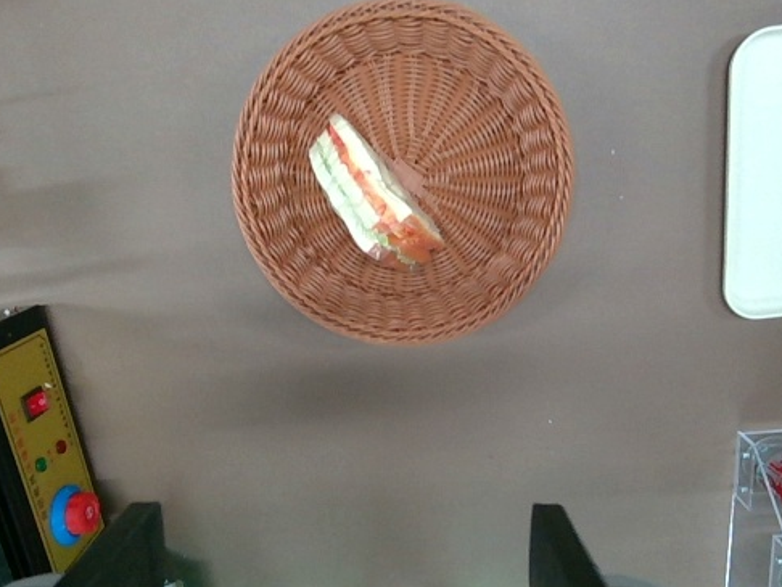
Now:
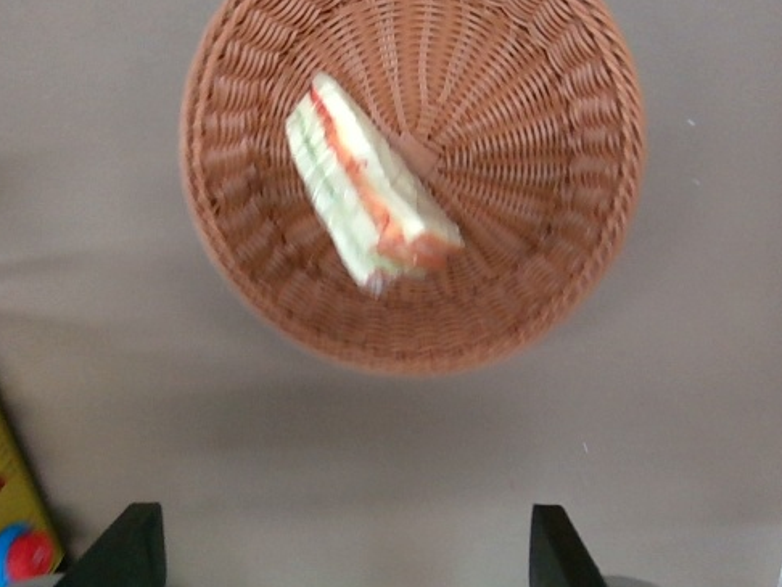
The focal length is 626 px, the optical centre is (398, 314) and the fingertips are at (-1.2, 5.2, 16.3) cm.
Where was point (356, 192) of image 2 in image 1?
[361, 190]
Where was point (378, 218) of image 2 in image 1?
[378, 206]
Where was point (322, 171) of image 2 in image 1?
[336, 180]
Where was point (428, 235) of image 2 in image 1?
[414, 219]
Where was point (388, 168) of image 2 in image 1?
[385, 177]
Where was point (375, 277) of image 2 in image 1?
[375, 248]
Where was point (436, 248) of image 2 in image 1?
[421, 231]
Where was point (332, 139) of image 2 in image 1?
[344, 157]
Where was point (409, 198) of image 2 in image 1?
[401, 198]
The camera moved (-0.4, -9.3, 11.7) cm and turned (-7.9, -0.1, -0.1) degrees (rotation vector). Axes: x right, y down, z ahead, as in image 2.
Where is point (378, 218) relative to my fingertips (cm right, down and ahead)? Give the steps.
In image 1: (378, 206)
Lens distortion: small
With the camera's turn undone = (378, 206) rotated by (7.9, 0.1, 0.1) degrees = (379, 114)
Disparity in y = 114 − 218 = -104 px
Pixels from centre = 114 − 314 = -200 px
Depth = (focal length × move down − pixels from centre × move ahead) ÷ disparity = (626 × (-9.3) − (-200) × 11.7) ÷ (-104) = (-5821.8 − (-2340)) ÷ (-104) = -3481.8 ÷ (-104) = 33.5 cm
Right of the camera = (x − centre x) × depth ÷ focal length = (378 − 398) × 33.5 ÷ 626 = -1.1 cm
Down from the camera = (y − centre y) × depth ÷ focal length = (218 − 314) × 33.5 ÷ 626 = -5.1 cm
Offset = (right, down, depth) − fingertips = (-1.1, -5.1, 33.5) − (-1.2, 5.2, 16.3) = (0.1, -10.3, 17.2) cm
Would closing now pinch that exact spot? no
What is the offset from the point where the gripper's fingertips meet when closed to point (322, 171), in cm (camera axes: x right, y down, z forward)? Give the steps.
In image 1: (336, 180)
Lens distortion: small
With the camera's turn undone = (336, 180) rotated by (7.9, 0.1, 0.1) degrees = (335, 86)
Disparity in y = 86 − 171 = -85 px
Pixels from centre = 86 − 314 = -228 px
Depth = (focal length × move down − pixels from centre × move ahead) ÷ disparity = (626 × (-9.3) − (-228) × 11.7) ÷ (-85) = (-5821.8 − (-2667.6)) ÷ (-85) = -3154.2 ÷ (-85) = 37.1 cm
Right of the camera = (x − centre x) × depth ÷ focal length = (322 − 398) × 37.1 ÷ 626 = -4.5 cm
Down from the camera = (y − centre y) × depth ÷ focal length = (171 − 314) × 37.1 ÷ 626 = -8.5 cm
Offset = (right, down, depth) − fingertips = (-4.5, -8.5, 37.1) − (-1.2, 5.2, 16.3) = (-3.3, -13.7, 20.8) cm
Would closing now pinch that exact spot? no
